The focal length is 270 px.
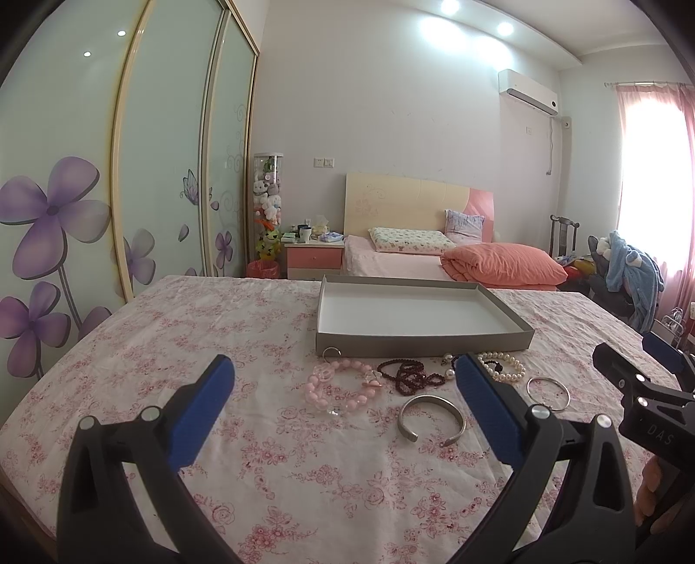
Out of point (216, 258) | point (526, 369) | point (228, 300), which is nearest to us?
point (526, 369)

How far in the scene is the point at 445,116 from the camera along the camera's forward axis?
205.4 cm

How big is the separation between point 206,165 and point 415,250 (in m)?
1.55

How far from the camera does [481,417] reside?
78 mm

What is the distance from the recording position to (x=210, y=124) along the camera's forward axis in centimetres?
121.8

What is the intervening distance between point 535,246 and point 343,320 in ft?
10.48

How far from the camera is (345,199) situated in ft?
7.30

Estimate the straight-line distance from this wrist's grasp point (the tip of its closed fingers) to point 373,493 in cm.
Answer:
12.8

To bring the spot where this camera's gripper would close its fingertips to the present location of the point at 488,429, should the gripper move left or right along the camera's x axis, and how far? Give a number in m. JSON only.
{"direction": "right", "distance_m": 0.049}

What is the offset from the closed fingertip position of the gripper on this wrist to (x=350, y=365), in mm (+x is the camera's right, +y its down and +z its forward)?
(5, 62, 174)

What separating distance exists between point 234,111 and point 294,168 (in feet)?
2.49

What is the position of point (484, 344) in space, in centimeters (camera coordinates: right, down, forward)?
(19.0, 8.4, 32.5)

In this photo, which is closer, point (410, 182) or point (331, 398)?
point (331, 398)

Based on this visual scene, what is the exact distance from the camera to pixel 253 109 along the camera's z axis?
6.318 ft

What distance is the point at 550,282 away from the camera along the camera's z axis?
4.067 feet

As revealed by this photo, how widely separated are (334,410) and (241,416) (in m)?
0.09

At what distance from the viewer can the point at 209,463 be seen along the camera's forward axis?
0.529 feet

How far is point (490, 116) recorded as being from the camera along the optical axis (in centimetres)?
205.1

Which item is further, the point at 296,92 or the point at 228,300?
the point at 296,92

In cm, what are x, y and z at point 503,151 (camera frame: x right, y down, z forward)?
(164.5, -138.2, 218.9)

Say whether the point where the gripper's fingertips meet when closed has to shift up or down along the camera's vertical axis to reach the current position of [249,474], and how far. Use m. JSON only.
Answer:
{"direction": "down", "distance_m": 0.117}

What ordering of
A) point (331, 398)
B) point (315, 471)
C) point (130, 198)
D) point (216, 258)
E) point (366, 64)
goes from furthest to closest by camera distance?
point (366, 64), point (216, 258), point (130, 198), point (331, 398), point (315, 471)

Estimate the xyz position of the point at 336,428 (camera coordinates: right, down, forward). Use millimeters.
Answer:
(-9, 134, 219)

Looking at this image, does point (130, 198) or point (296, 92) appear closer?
point (130, 198)

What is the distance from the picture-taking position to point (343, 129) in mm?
2069

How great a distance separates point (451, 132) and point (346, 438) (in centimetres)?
266.8

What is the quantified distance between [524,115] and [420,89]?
4.273ft
